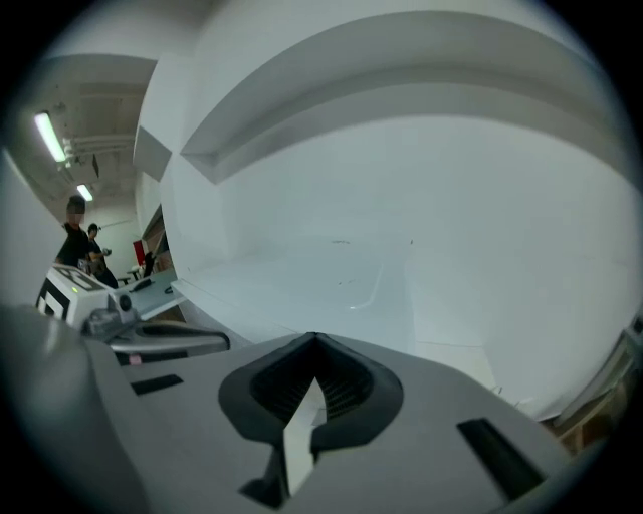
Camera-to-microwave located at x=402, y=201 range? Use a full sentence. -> The z-distance from the camera to the microwave located at x=402, y=201 is 0.300 m.
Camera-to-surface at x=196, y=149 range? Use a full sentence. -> The z-distance from the camera to the surface at x=196, y=149 is 0.440 m.
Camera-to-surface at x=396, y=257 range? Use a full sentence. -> The z-distance from the camera to the surface at x=396, y=257 is 0.339 m.
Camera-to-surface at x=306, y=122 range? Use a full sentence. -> The z-distance from the camera to the surface at x=306, y=122 is 0.334 m.
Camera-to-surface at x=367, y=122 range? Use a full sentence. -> The z-distance from the camera to the surface at x=367, y=122 is 0.276 m.
